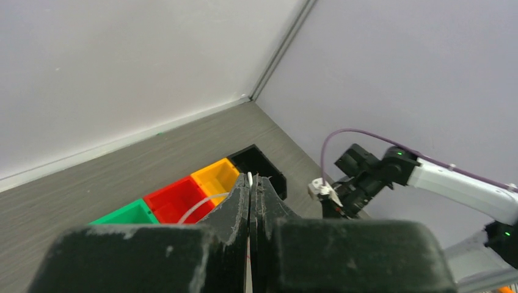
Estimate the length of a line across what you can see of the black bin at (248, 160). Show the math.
Actual size ≈ 18.9 cm
Opposite edges: (240, 150), (285, 198)
Size in the image = √((285 - 240)² + (198 - 150)²) = 66 px
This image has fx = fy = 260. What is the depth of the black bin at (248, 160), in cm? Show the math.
Depth = focal length · actual size / size in the image = 260 · 18.9 / 66 = 74.5 cm
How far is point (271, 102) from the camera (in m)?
1.084
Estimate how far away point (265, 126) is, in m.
1.009
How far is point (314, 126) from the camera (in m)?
1.009
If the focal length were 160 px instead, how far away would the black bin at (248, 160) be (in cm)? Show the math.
Depth = focal length · actual size / size in the image = 160 · 18.9 / 66 = 45.8 cm
